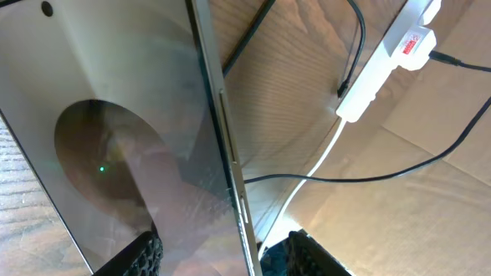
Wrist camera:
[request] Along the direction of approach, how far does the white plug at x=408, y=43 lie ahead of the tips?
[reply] Approximately 12.5 inches.
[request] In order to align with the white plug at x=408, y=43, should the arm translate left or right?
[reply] It's right for the white plug at x=408, y=43.
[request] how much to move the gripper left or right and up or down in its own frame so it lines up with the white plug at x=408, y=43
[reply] Shift 9.6 inches right and 1.7 inches up.
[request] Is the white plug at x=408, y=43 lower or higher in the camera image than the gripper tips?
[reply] The white plug at x=408, y=43 is higher in the camera image.
